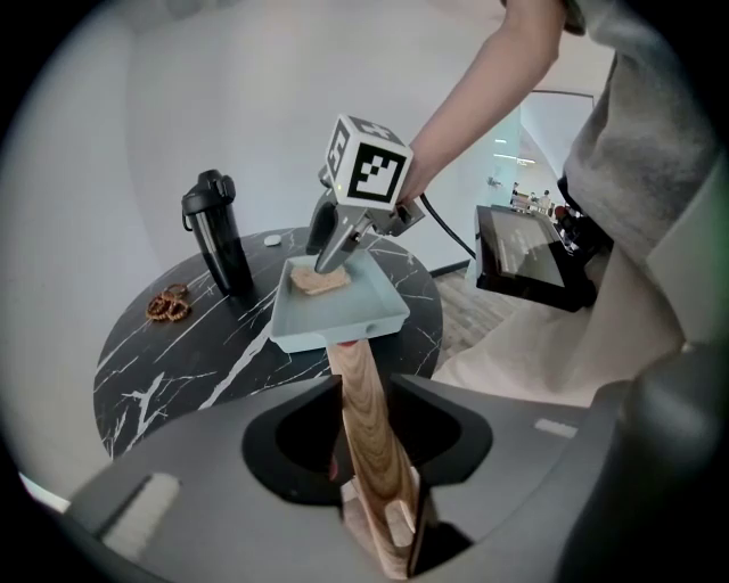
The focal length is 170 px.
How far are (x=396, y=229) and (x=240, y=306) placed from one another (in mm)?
285

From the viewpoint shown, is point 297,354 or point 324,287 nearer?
point 297,354

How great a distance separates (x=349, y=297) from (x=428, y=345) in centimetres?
13.7

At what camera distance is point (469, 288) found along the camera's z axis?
1.499 metres

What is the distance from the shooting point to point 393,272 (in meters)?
0.343

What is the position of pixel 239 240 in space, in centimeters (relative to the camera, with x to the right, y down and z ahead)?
(-23.2, -9.3, 27.3)

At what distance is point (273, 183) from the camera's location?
2.221 ft

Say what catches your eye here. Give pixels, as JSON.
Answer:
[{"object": "handle", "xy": [359, 393]}]

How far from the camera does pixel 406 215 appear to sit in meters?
0.240

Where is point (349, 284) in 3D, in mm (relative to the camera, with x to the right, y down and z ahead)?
(-26, -12, 295)

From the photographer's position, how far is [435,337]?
20.8 centimetres

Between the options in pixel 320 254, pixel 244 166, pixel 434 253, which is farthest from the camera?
pixel 434 253

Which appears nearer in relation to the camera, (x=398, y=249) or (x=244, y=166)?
(x=398, y=249)

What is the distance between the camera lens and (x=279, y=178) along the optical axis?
0.674 metres

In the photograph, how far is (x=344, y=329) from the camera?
174mm

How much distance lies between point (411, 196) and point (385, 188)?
0.065 meters

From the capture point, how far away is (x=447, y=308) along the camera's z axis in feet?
4.191

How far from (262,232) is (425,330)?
68.4cm
